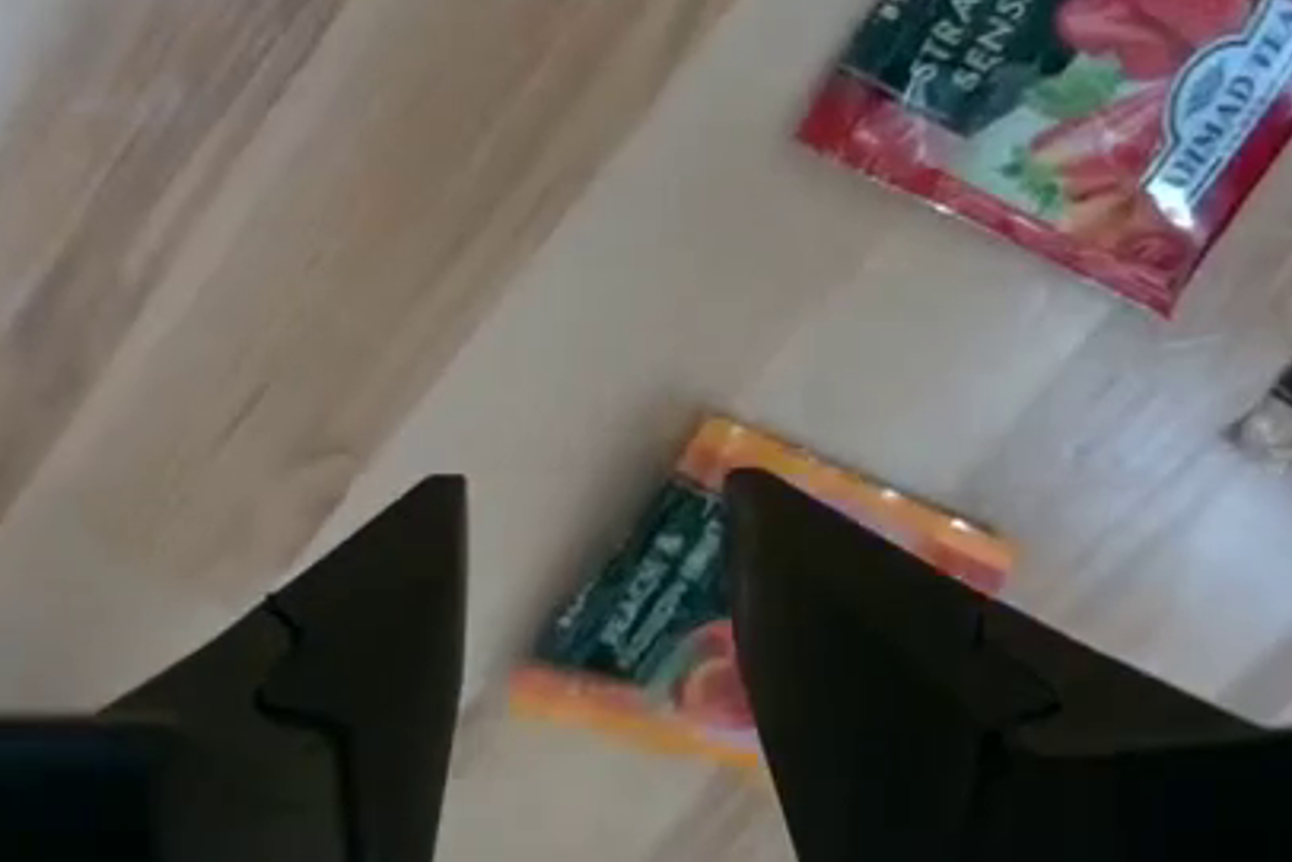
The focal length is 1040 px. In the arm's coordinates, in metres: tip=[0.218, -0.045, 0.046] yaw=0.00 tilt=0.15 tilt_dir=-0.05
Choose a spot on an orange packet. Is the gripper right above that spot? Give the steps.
Orange packet: pixel (650, 602)
Going straight down, the gripper lands at: (516, 334)
Offset right in the picture ≈ 0.024 m
Offset up in the picture ≈ -0.054 m
Picture right, in the arm's axes = (cos(yaw), sin(yaw)) = (cos(0.00), sin(0.00)) = (1.000, 0.000)
Picture up, in the arm's axes = (-sin(yaw), cos(yaw)) = (0.000, 1.000)
Move = offset right × picture right + offset up × picture up = 0.024 × (1.000, 0.000) + (-0.054) × (0.000, 1.000) = (0.024, -0.054) m
Target = tip + move = (0.218, -0.045) + (0.024, -0.054) = (0.242, -0.099) m
Length of the move = √(0.024² + (-0.054)²) = 0.059 m
Lined up (within 0.02 m)? 0.059 ≥ 0.02, so no
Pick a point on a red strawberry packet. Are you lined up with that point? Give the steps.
Red strawberry packet: pixel (1115, 33)
Going straight down, the gripper lands at: (516, 334)
Offset right in the picture ≈ 0.088 m
Offset up in the picture ≈ 0.046 m
Picture right, in the arm's axes = (cos(yaw), sin(yaw)) = (cos(0.00), sin(0.00)) = (1.000, 0.000)
Picture up, in the arm's axes = (-sin(yaw), cos(yaw)) = (0.000, 1.000)
Move = offset right × picture right + offset up × picture up = 0.088 × (1.000, 0.000) + 0.046 × (0.000, 1.000) = (0.088, 0.046) m
Target = tip + move = (0.218, -0.045) + (0.088, 0.046) = (0.306, 0.001) m
Length of the move = √(0.088² + 0.046²) = 0.099 m
Lined up (within 0.02 m)? 0.099 ≥ 0.02, so no
